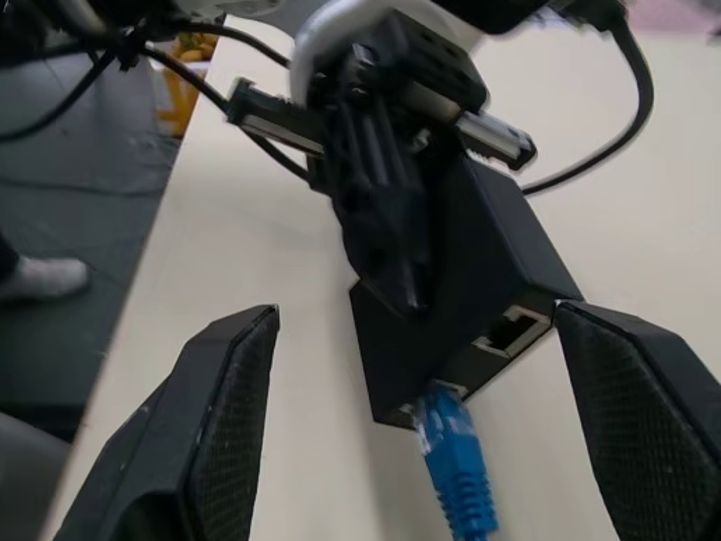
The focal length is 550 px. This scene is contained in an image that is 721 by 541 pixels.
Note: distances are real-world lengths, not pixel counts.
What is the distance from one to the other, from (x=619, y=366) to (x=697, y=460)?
1.9 cm

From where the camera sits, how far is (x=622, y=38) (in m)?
0.186

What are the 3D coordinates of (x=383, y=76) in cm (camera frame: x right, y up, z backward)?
(0.7, 5.7, -16.3)

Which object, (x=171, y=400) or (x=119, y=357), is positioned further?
(x=119, y=357)

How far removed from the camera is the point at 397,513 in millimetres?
214

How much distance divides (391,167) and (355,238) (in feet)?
0.071

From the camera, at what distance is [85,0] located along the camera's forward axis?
242 mm

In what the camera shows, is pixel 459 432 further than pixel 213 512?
Yes

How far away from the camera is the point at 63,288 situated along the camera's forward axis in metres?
1.049

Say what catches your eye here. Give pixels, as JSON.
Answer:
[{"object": "blue Ethernet cable", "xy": [460, 488]}]

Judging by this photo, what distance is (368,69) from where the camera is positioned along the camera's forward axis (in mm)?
163

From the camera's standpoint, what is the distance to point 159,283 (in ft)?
0.955

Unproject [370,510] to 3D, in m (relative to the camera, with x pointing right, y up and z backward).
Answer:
(0.004, -0.094, -0.215)

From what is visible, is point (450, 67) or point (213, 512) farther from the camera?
point (450, 67)

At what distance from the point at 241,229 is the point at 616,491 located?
273 mm

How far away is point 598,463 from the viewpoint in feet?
0.276

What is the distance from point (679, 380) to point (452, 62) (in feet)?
0.420

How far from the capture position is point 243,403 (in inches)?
3.00
